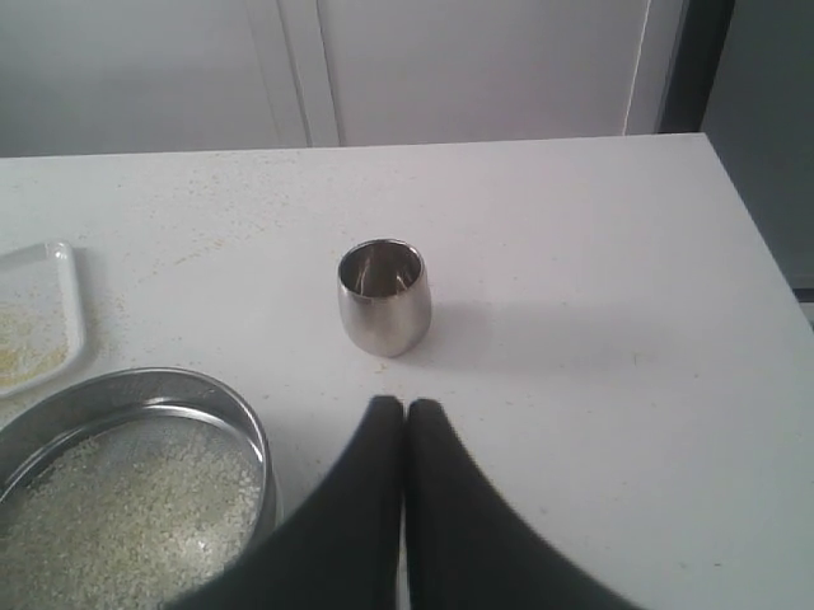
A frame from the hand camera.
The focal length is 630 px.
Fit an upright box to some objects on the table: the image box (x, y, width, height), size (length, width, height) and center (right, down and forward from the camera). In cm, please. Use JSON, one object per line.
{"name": "silver metal cup", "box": [338, 239, 93, 118], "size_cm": [6.9, 6.7, 7.5], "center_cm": [-1.7, -0.2, 50.6]}

